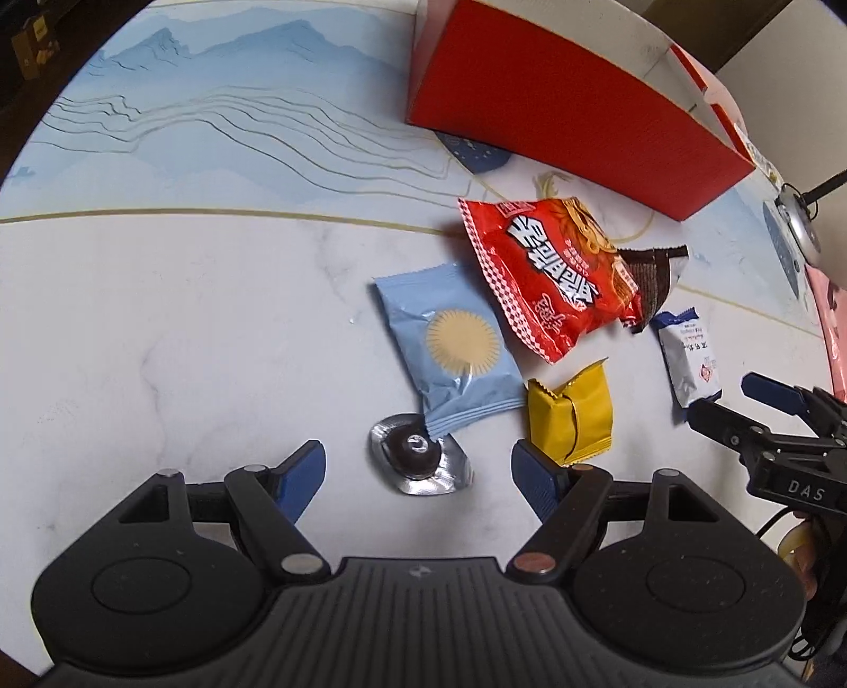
Q: In relation to the silver foil candy, is the red box near (573, 105) right or left in the image?
A: right
Q: The camera is staying still. Which way should the yellow packet near (573, 412) move so it's centred from side to side in the photo?
A: left
Q: In terms of the image's left and right, which way does the silver foil candy go to reach the red snack bag near (550, 270)?
A: right
Q: I'm curious, is the light blue packet near (455, 348) wider than 11 centimetres? Answer yes or no.
A: No
Q: To move the red box near (573, 105) onto the spot where the light blue packet near (455, 348) is, which way and how far in camera left/right, up/down and forward/back? Use cm. Count right and up and forward as positive.
A: -8.3, -15.9, -2.4
Q: in the photo, does the red snack bag near (550, 270) have to go down or up to get to the yellow packet near (573, 412)?
A: down
